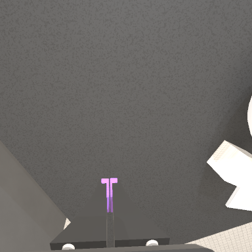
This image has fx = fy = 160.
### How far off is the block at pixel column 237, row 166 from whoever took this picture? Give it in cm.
20.5 centimetres, roughly.

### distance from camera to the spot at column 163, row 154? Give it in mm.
Roughly 236 millimetres.

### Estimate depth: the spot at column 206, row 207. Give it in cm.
Close to 28.6 centimetres.

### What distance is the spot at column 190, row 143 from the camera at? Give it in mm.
234 millimetres.

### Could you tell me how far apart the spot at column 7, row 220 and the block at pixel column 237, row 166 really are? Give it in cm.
Looks like 42.8 centimetres.

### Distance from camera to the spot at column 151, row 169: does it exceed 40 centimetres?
no

